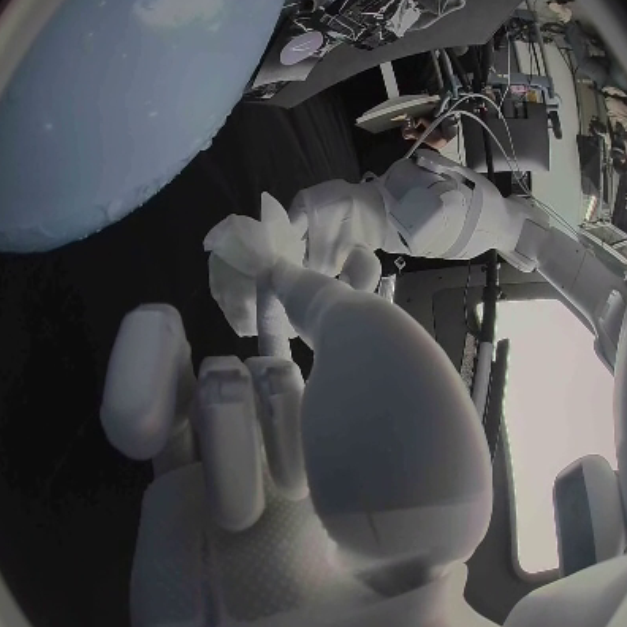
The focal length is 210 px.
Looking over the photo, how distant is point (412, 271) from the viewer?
2918 mm

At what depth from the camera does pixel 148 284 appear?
0.47 metres

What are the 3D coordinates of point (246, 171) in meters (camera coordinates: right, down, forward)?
(-0.282, -0.485, 0.809)

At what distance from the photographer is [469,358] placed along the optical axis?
49.7 cm

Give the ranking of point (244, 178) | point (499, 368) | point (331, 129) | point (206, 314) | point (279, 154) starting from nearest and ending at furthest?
point (499, 368) → point (206, 314) → point (244, 178) → point (279, 154) → point (331, 129)

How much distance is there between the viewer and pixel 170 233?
0.53 m

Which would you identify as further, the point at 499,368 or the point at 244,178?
the point at 244,178

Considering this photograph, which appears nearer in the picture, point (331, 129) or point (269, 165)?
point (269, 165)

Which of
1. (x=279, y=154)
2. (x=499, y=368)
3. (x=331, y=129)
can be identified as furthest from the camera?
(x=331, y=129)

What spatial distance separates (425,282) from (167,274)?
2.86 metres

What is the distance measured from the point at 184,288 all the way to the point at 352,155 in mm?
2278

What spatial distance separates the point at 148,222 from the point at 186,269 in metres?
0.16

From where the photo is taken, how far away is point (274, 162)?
987 mm

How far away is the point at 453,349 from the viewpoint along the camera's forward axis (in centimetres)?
174.8

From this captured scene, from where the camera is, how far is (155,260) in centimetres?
48.7

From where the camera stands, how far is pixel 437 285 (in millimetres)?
2488

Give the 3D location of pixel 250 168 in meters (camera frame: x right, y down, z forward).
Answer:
(-0.270, -0.510, 0.834)

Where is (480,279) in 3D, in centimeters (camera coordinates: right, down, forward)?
(215.2, -39.7, 224.9)

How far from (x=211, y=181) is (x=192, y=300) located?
35.0 centimetres

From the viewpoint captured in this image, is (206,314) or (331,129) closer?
(206,314)

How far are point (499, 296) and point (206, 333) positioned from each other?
0.94 metres

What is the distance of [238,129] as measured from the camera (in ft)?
2.50

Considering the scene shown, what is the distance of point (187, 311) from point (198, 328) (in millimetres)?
57
